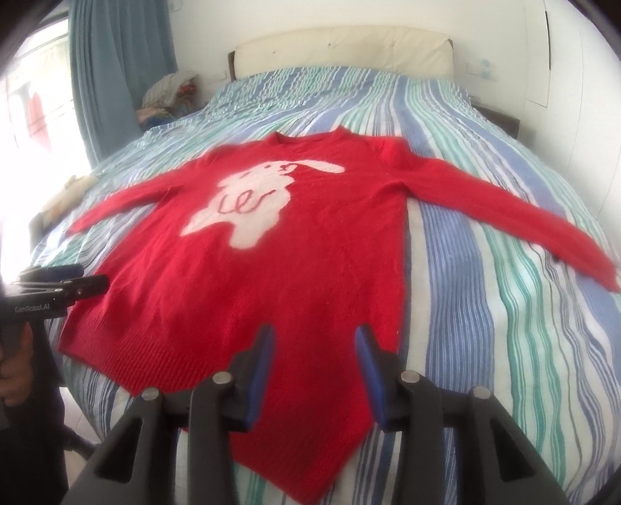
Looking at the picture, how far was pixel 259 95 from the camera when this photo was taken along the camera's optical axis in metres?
1.306

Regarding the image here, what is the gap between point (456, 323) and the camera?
145 millimetres

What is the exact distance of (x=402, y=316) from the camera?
0.503 ft

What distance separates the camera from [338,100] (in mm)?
953

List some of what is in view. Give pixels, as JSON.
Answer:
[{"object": "headboard", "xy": [342, 53]}]

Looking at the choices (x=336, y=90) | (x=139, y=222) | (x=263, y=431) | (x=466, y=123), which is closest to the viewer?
(x=263, y=431)

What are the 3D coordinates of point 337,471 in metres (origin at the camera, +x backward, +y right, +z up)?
(-0.089, 0.014, -0.112)

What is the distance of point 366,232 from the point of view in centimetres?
21.5

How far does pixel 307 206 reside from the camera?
25.6 centimetres

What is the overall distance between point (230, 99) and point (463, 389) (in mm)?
1814

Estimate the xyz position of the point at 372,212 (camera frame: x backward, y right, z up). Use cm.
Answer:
(-23.6, 6.0, 3.9)

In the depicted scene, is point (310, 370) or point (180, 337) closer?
point (310, 370)

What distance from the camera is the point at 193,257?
215 mm

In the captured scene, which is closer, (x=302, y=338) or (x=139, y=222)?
(x=302, y=338)

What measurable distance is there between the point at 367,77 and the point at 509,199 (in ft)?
4.427

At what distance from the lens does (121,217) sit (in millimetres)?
328

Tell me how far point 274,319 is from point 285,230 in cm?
9.5

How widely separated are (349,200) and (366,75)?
1409 mm
